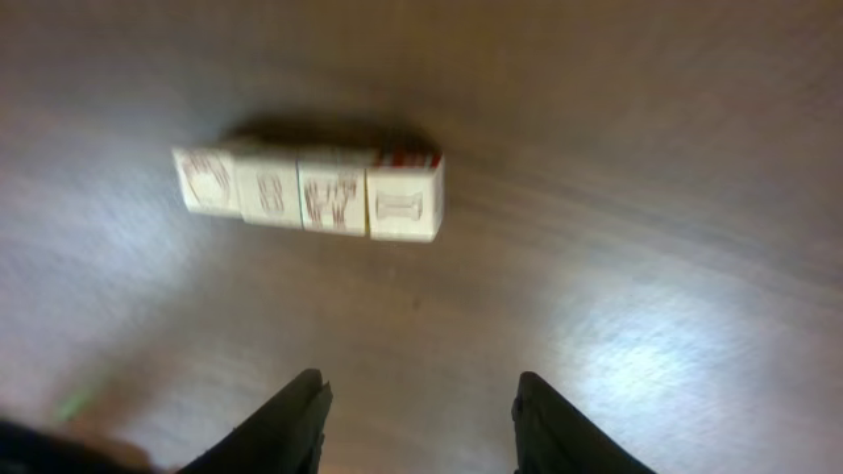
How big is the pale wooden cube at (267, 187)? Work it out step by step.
Real span: about 2.9 cm
Endpoints: (265, 159), (271, 224)
Apparent span = sqrt((271 - 265)^2 + (224 - 159)^2) = 65 px
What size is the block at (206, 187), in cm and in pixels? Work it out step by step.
Real span: about 3.0 cm
Endpoints: (205, 148), (208, 213)
Apparent span = sqrt((208 - 205)^2 + (213 - 148)^2) = 65 px
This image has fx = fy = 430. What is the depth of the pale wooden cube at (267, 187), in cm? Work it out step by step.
Distance from the camera = focal length * real span / apparent span = 430 * 2.9 / 65 = 19.2 cm
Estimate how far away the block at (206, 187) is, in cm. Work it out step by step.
Distance from the camera = focal length * real span / apparent span = 430 * 3.0 / 65 = 19.8 cm
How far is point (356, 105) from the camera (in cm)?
19.6
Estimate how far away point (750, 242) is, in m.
0.190
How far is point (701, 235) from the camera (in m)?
0.193
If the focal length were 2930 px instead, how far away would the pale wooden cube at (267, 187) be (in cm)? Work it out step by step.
Distance from the camera = focal length * real span / apparent span = 2930 * 2.9 / 65 = 130.7 cm
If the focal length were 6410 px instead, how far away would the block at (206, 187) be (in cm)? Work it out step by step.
Distance from the camera = focal length * real span / apparent span = 6410 * 3.0 / 65 = 295.8 cm
